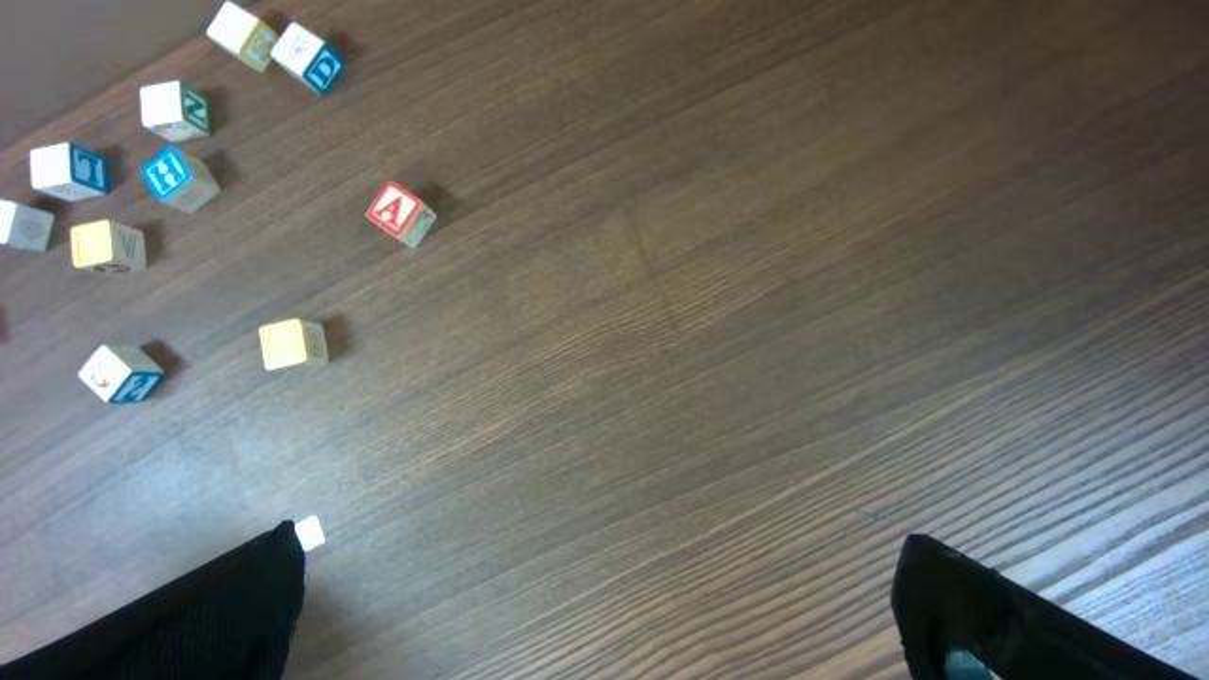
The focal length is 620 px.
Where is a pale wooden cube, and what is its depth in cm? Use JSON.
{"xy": [291, 340], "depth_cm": 41.1}
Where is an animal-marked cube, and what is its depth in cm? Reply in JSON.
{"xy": [178, 178], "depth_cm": 43.0}
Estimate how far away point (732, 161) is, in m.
0.43
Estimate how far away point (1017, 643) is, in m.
0.07
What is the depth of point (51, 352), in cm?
45.7
